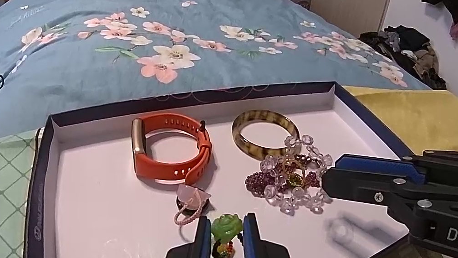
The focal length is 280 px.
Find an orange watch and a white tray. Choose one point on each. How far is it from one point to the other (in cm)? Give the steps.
Orange watch: at (188, 171), depth ≈ 19.7 cm
White tray: at (107, 231), depth ≈ 16.6 cm
Offset in the image plane ≈ 6.3 cm
Depth offset = 19.7 - 16.6 = 3.1 cm
Straight-line distance = √(offset in the image plane² + depth offset²) = √(6.3² + 3.1²) = 7.0 cm
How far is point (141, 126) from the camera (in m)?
0.211
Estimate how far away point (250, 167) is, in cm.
22.4
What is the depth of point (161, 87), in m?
0.429
